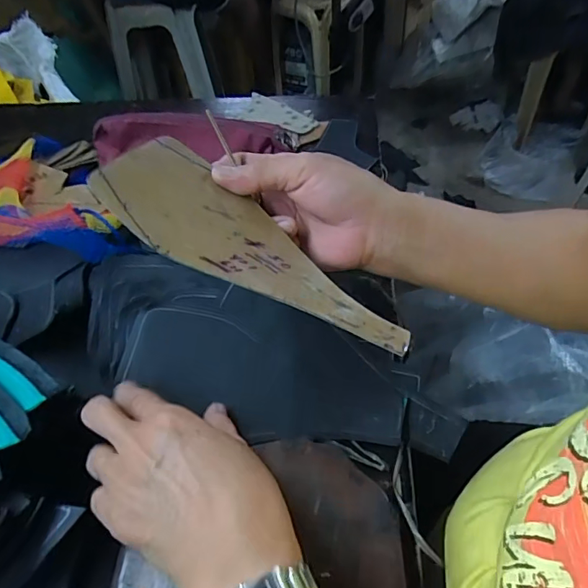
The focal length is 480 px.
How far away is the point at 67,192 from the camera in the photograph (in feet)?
1.725

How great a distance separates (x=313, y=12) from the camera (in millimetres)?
1706

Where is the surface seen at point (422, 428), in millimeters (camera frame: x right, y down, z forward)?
(94, 99, 356)

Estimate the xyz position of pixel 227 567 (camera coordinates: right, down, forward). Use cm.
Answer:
(-2.9, 12.0, 21.2)

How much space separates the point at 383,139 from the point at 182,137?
146.3 centimetres

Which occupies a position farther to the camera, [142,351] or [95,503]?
[142,351]

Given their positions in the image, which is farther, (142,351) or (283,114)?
(283,114)

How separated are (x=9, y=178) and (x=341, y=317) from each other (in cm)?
45.3

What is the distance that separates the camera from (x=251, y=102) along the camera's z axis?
0.683m

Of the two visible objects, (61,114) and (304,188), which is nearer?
(304,188)

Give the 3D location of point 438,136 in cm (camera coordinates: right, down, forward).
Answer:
(56.7, -61.5, 188.7)

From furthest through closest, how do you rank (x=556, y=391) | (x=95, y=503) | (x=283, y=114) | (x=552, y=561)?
(x=283, y=114), (x=556, y=391), (x=95, y=503), (x=552, y=561)

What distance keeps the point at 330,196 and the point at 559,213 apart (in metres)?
0.177

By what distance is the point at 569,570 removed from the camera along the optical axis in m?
0.223

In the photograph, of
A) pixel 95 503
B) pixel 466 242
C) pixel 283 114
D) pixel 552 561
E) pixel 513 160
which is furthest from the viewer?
pixel 513 160

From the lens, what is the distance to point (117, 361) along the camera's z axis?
1.184 feet

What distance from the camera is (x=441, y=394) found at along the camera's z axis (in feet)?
1.978

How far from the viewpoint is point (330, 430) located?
1.151 ft

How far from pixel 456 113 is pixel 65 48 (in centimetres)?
155.2

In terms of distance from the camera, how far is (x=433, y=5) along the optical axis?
5.564ft

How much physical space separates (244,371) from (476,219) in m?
0.199

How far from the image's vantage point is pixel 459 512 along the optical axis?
34.7 cm

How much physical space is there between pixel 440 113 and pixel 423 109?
81mm
